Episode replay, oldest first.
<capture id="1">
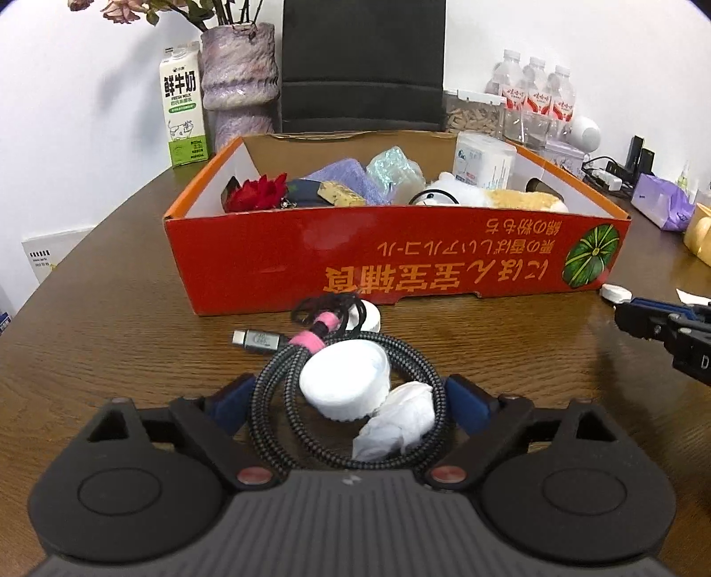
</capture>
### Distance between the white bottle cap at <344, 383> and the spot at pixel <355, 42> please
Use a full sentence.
Measured point to point, the white bottle cap at <344, 383> and the spot at pixel <355, 42> are 50.1 centimeters apart.

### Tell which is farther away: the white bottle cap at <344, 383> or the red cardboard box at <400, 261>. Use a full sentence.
As for the white bottle cap at <344, 383> and the red cardboard box at <400, 261>, the farther away is the red cardboard box.

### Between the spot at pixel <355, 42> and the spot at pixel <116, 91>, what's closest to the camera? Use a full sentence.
Out of the spot at pixel <355, 42> and the spot at pixel <116, 91>, closest to the camera is the spot at pixel <355, 42>.

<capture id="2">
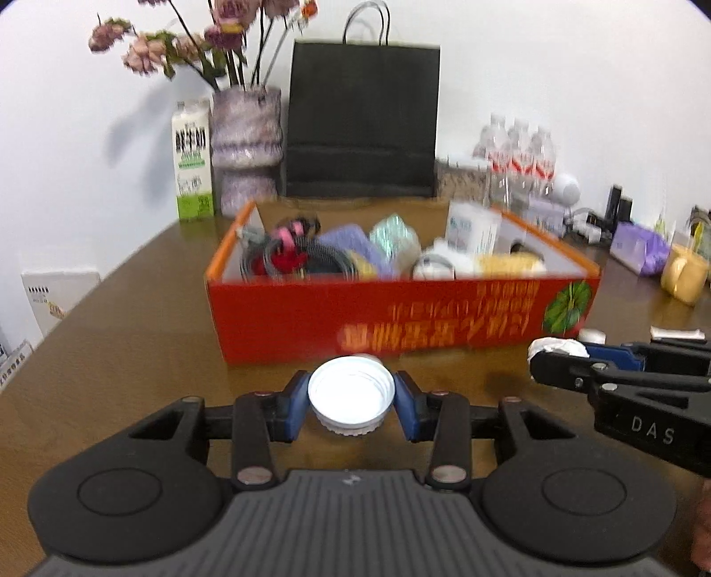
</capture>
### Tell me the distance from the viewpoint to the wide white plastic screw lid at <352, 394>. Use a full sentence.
Relative to the camera, the wide white plastic screw lid at <352, 394> sits at a depth of 13.6 centimeters.

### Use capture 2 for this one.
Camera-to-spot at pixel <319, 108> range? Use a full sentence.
The spot at pixel <319, 108> is at a depth of 49.1 centimeters.

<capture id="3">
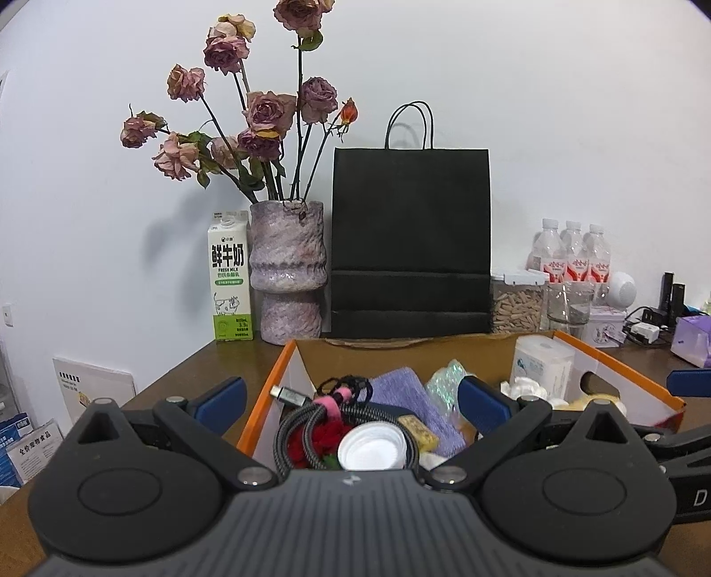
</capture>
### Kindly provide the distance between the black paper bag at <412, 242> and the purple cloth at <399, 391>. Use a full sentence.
Between the black paper bag at <412, 242> and the purple cloth at <399, 391>, the distance is 26.0 centimeters.

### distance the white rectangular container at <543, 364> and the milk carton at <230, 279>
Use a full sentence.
Going straight from the white rectangular container at <543, 364> to the milk carton at <230, 279> covers 49.8 centimeters.

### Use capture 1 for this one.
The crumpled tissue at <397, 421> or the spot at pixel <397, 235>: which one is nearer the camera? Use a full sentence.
Between the crumpled tissue at <397, 421> and the spot at pixel <397, 235>, the one that comes first in depth is the crumpled tissue at <397, 421>.

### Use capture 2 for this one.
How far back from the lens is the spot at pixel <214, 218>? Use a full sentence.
The distance between the lens and the spot at pixel <214, 218> is 57.6 centimeters.

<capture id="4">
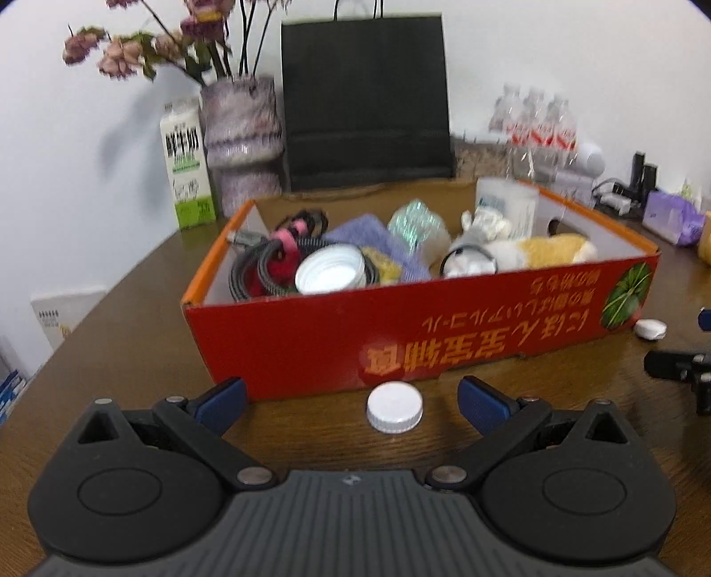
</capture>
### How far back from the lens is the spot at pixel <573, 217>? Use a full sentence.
Relative to the camera, the spot at pixel <573, 217> sits at a depth of 27.5 centimeters.

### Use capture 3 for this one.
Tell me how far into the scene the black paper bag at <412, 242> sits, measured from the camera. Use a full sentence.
The depth of the black paper bag at <412, 242> is 50.8 centimeters.

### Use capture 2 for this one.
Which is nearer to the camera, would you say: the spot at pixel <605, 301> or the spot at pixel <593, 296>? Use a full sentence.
Looking at the spot at pixel <605, 301> and the spot at pixel <593, 296>, what sits nearer the lens is the spot at pixel <593, 296>.

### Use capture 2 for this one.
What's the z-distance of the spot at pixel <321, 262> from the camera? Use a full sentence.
The z-distance from the camera to the spot at pixel <321, 262> is 28.1 centimeters.

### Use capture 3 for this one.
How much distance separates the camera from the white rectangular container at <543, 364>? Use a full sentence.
By my estimate, the white rectangular container at <543, 364> is 26.1 centimeters from the camera.

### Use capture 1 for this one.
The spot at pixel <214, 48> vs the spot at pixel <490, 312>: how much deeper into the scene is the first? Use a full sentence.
Seen from the camera, the spot at pixel <214, 48> lies further off than the spot at pixel <490, 312> by about 16.9 centimeters.

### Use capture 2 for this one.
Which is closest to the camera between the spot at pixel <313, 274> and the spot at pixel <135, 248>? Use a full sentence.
Of the spot at pixel <313, 274> and the spot at pixel <135, 248>, nearest the camera position is the spot at pixel <313, 274>.

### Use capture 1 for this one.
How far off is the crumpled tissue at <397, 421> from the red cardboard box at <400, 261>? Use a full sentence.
The vector from the red cardboard box at <400, 261> to the crumpled tissue at <397, 421> has a length of 9.5 centimeters.

